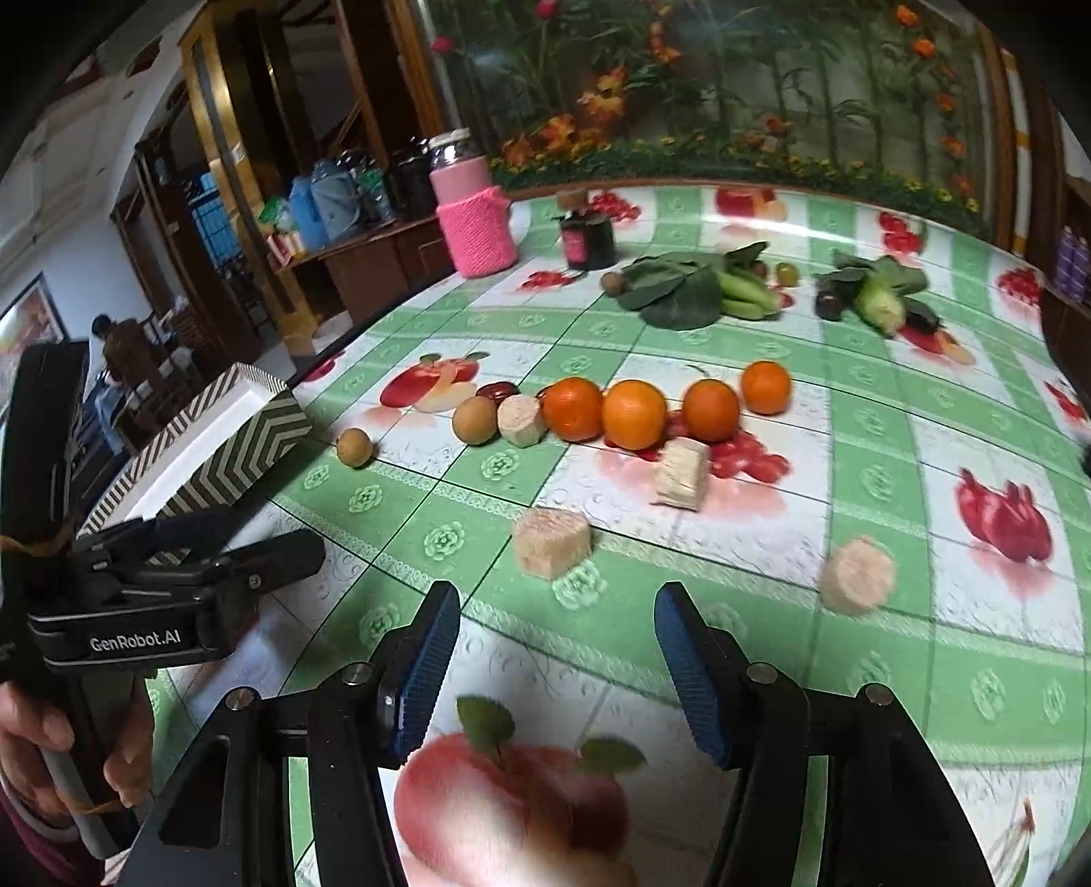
Q: If I'm looking through this camera, how far away is the tan cut chunk at pixel 551,537?
1: 16.2 cm
2: 23.1 cm
A: 1
Q: Grasp planning: width of the tan cut chunk at pixel 551,537?
1: 1.1 cm
2: 1.8 cm
3: 3.1 cm
A: 3
Q: If you measured straight from the tan cut chunk at pixel 551,537 to the dark jar at pixel 588,248 with a ruler, what would you get?
1: 35.2 cm
2: 64.3 cm
A: 1
